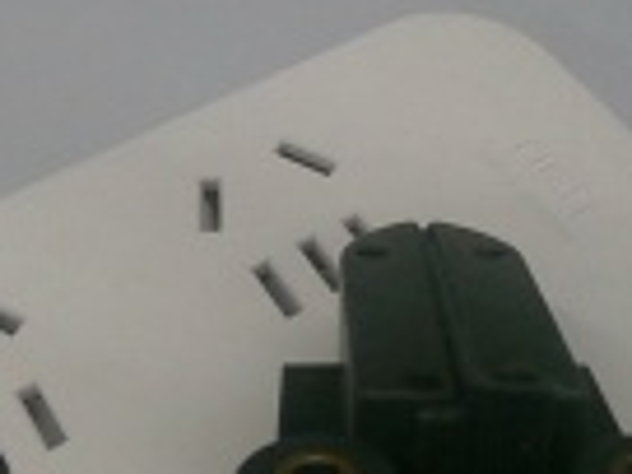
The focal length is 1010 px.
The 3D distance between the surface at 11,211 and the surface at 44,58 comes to 6.0 centimetres.
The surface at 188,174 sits 12.9 centimetres from the camera.
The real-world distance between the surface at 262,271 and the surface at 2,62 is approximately 7.9 centimetres.
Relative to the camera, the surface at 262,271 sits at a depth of 12.3 centimetres.
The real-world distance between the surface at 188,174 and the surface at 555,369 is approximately 6.4 centimetres.
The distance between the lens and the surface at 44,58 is 17.6 centimetres.
